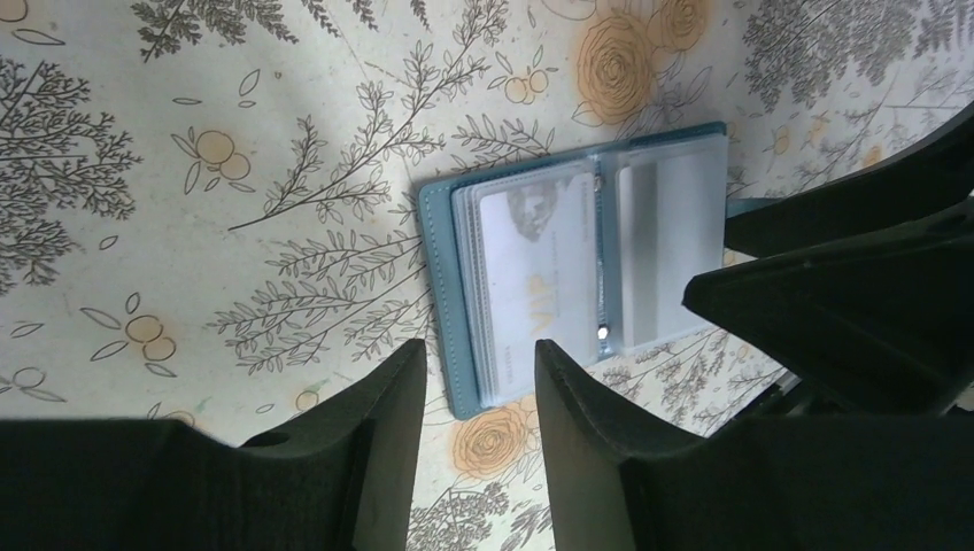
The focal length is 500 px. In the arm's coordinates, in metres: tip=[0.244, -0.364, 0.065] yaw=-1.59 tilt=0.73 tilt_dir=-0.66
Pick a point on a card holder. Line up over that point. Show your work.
Card holder: at (573, 235)
Going straight down, the gripper lands at: (421, 293)
Error right in the picture ≈ 0.061 m
Error up in the picture ≈ 0.020 m
Picture right, in the arm's axes = (cos(yaw), sin(yaw)) = (cos(-1.59), sin(-1.59)) = (-0.019, -1.000)
Picture up, in the arm's axes = (-sin(yaw), cos(yaw)) = (1.000, -0.019)
Move = error right × picture right + error up × picture up = 0.061 × (-0.019, -1.000) + 0.020 × (1.000, -0.019) = (0.019, -0.061) m
Target = tip + move = (0.244, -0.364) + (0.019, -0.061) = (0.263, -0.425) m
Length of the move = √(0.019² + (-0.061)²) = 0.064 m
Lined up before the move (within 0.02 m)? 0.064 ≥ 0.02, so no
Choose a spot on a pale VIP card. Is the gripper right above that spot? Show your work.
Pale VIP card: at (535, 217)
Going straight down, the gripper lands at: (421, 293)
Error right in the picture ≈ 0.042 m
Error up in the picture ≈ 0.029 m
Picture right, in the arm's axes = (cos(yaw), sin(yaw)) = (cos(-1.59), sin(-1.59)) = (-0.019, -1.000)
Picture up, in the arm's axes = (-sin(yaw), cos(yaw)) = (1.000, -0.019)
Move = error right × picture right + error up × picture up = 0.042 × (-0.019, -1.000) + 0.029 × (1.000, -0.019) = (0.028, -0.043) m
Target = tip + move = (0.244, -0.364) + (0.028, -0.043) = (0.272, -0.407) m
Length of the move = √(0.028² + (-0.043)²) = 0.051 m
Lined up (within 0.02 m)? 0.051 ≥ 0.02, so no
